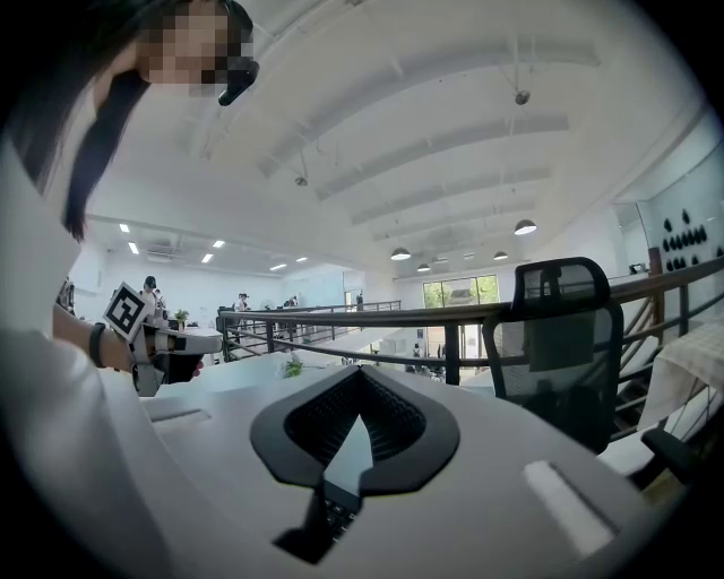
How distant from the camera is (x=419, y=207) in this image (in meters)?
3.952

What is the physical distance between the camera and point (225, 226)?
97.62 inches

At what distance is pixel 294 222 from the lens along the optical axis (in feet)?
11.371

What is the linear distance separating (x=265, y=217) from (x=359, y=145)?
2197mm

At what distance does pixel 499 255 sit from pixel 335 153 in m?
5.463

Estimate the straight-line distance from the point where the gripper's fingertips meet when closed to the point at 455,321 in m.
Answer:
0.635

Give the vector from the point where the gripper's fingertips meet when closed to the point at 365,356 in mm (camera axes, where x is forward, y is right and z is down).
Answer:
(733, 21, 329)

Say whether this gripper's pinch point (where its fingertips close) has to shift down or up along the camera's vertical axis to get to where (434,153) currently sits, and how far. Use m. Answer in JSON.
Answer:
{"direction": "up", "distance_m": 2.337}

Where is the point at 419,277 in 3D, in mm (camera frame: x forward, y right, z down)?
(5915, 1990, -190)

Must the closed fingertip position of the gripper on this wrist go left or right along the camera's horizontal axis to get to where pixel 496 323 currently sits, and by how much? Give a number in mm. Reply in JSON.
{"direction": "right", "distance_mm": 420}

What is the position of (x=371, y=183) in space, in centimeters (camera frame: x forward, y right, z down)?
(333.6, 17.7, -211.1)

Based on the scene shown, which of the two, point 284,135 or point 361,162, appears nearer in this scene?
point 284,135

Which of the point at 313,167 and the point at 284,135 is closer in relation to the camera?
the point at 284,135

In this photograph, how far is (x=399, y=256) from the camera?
13.241 feet

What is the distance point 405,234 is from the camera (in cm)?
482.5

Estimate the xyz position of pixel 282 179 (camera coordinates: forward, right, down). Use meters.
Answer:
(2.757, -1.526, -1.956)

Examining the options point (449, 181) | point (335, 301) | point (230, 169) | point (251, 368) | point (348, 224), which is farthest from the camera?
point (335, 301)

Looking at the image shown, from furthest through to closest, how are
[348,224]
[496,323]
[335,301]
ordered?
[335,301], [348,224], [496,323]

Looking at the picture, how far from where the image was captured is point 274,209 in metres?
3.092

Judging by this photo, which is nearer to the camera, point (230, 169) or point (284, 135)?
point (284, 135)

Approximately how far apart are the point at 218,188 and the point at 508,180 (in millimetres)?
5666

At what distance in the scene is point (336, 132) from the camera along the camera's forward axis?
2.055 meters

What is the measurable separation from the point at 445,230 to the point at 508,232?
1.991 meters

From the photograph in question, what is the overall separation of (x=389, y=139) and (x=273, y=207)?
252.0cm

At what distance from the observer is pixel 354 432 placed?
1.090 ft

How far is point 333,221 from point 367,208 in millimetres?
931

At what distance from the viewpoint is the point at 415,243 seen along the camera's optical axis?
5.423 meters
